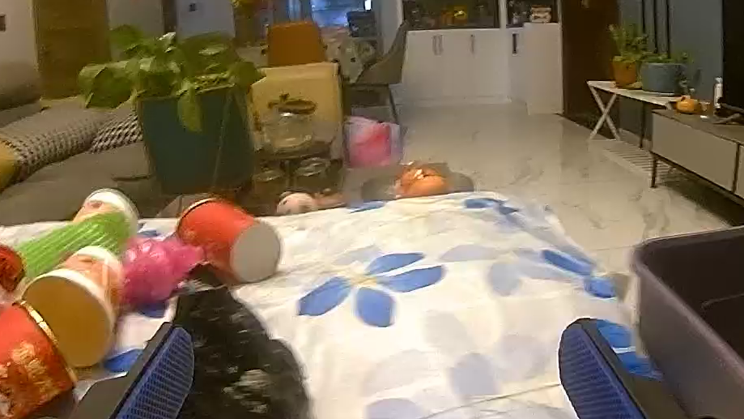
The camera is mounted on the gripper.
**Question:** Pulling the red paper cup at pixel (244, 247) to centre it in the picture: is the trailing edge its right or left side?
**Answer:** left

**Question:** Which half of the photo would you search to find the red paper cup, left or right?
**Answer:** left

